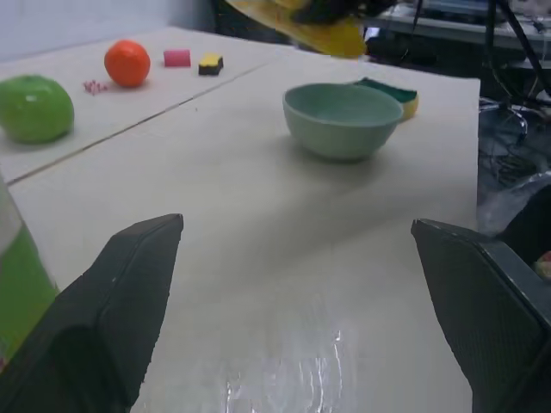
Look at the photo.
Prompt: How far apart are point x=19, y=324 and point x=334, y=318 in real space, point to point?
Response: about 160 mm

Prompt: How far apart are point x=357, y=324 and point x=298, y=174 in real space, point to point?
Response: about 170 mm

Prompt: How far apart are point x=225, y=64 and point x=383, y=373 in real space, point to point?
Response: about 613 mm

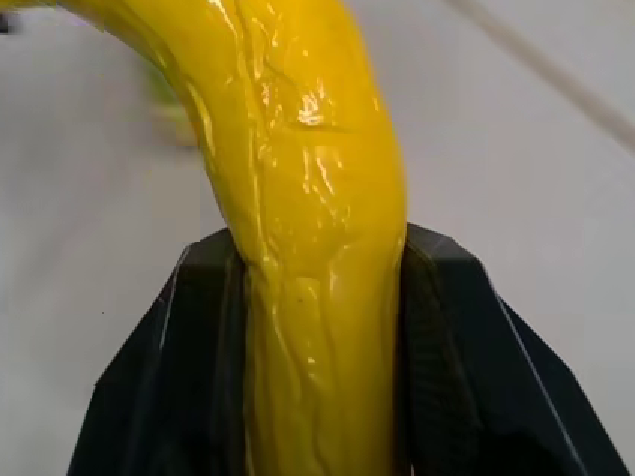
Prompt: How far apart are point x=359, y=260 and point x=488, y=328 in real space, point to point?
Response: about 17 mm

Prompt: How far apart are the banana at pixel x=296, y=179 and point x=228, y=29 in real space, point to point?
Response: about 23 mm

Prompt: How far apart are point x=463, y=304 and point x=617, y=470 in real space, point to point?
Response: about 21 mm

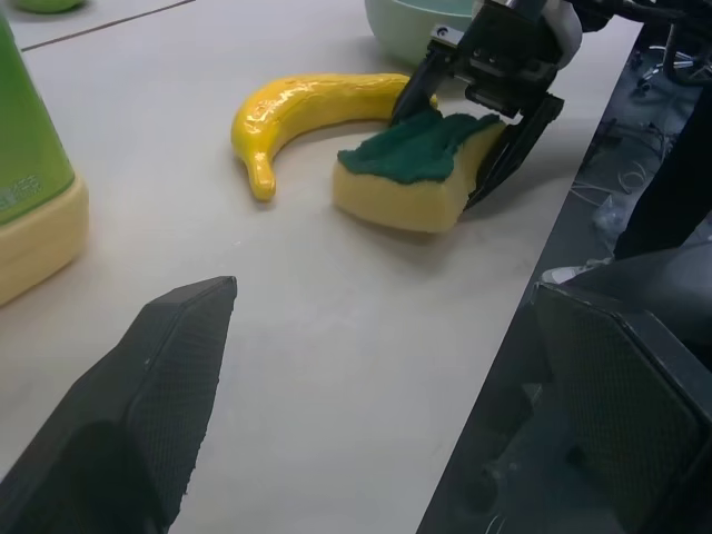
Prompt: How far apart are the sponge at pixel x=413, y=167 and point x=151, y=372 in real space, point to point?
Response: about 174 mm

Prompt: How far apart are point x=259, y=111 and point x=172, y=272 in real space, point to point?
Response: about 110 mm

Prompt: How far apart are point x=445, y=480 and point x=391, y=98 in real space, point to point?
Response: about 228 mm

